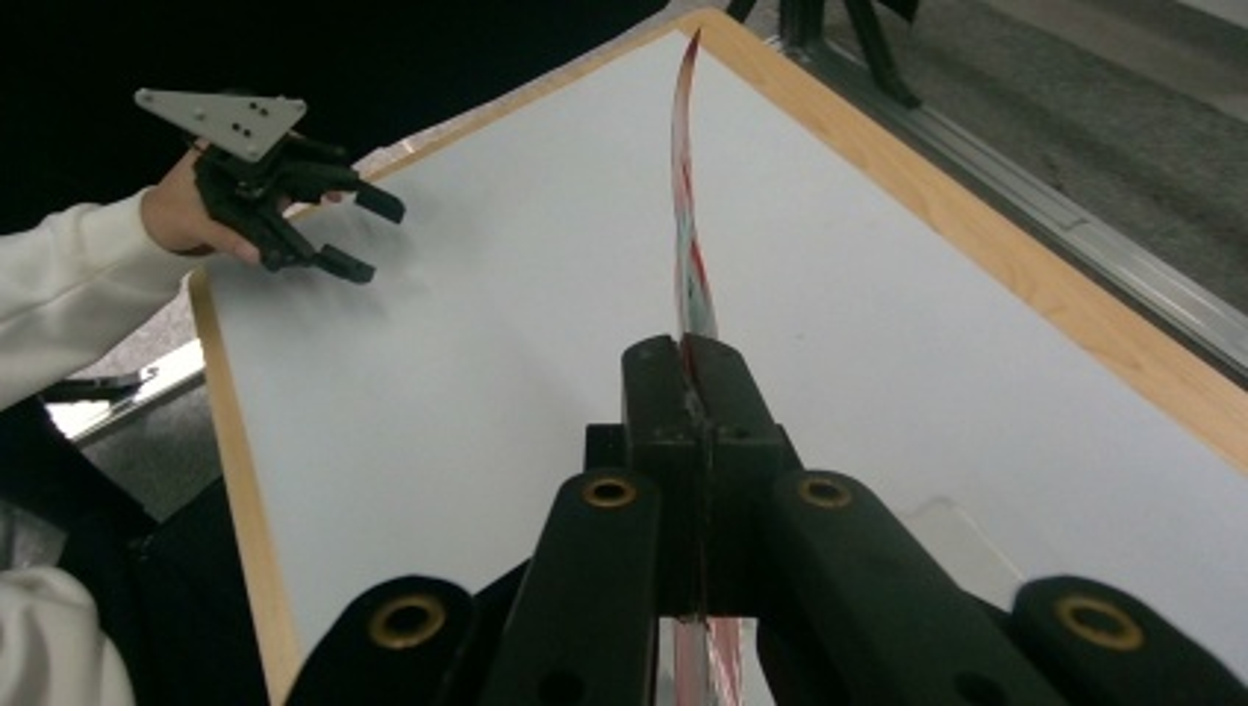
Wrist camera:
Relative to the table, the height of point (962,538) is 8.8 centimetres.
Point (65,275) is 7.6 centimetres above the table.
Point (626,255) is 0.0 centimetres above the table.
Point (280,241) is 7.7 centimetres above the table.
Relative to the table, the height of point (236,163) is 12.0 centimetres.
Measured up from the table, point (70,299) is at 6.1 centimetres.
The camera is 38.5 centimetres above the table.
